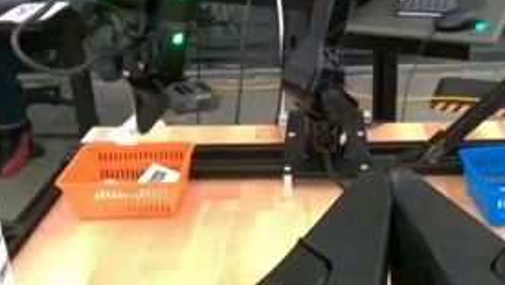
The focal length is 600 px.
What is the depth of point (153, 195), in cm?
73.5
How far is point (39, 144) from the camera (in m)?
2.664
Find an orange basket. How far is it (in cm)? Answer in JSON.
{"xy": [98, 184], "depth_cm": 73.1}
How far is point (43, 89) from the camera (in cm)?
292.9
